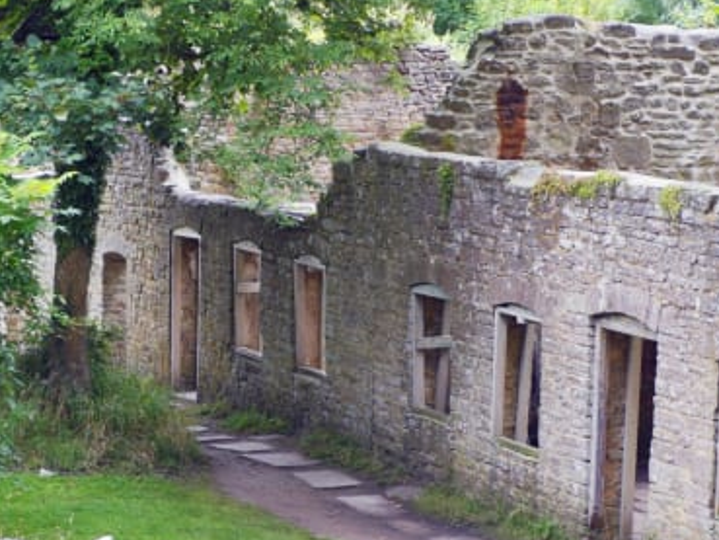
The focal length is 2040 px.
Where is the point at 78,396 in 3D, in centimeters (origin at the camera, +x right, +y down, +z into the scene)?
(-321, 145, 2318)

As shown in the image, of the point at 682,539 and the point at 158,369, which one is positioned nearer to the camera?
the point at 682,539

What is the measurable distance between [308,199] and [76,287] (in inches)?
131

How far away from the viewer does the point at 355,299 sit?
23.1 metres

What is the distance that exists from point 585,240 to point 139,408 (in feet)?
20.9

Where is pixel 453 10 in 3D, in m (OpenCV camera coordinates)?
(1.75, -4.94, 39.83)

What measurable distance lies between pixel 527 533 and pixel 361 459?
3.71 meters

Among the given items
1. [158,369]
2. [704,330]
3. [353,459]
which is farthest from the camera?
[158,369]

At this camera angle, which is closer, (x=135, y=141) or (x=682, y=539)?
(x=682, y=539)

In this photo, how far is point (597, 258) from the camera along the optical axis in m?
18.9

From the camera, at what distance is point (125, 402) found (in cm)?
2331

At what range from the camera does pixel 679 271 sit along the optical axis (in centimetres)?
1780

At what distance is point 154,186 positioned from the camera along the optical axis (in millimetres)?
28111

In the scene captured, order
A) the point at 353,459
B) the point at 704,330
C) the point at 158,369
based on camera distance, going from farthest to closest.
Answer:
the point at 158,369 → the point at 353,459 → the point at 704,330

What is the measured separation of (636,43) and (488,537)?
19.3 feet

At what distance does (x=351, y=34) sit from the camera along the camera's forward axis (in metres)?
22.7

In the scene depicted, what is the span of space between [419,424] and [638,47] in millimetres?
4609

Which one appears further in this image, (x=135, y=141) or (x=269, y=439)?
(x=135, y=141)

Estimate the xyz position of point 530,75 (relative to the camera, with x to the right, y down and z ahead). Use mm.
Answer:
(1820, -2084, 22452)

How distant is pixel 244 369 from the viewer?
84.4 ft

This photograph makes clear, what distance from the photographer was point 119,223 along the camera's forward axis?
29179 mm

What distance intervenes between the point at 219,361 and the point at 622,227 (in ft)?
29.2

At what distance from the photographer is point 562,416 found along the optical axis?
19.4 meters
